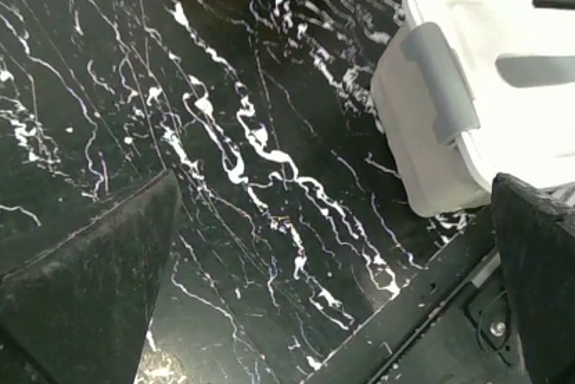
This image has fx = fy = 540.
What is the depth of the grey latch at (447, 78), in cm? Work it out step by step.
Real size ~ 3.1 cm
Endpoints: (427, 87), (462, 73)
Size in the image = sqrt((462 - 427)**2 + (87 - 73)**2) = 38 px
Depth = focal length * real size / size in the image = 540 * 3.1 / 38 = 44.1 cm
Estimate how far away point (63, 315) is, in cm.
8.8
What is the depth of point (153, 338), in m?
0.41
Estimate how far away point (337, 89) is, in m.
0.60
